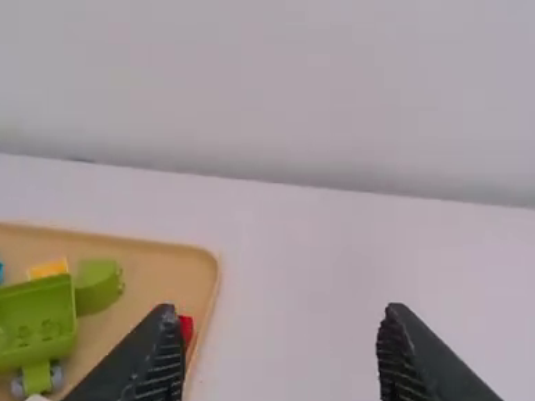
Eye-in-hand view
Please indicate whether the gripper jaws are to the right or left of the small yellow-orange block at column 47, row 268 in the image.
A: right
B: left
A
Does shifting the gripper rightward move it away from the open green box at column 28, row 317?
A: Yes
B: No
A
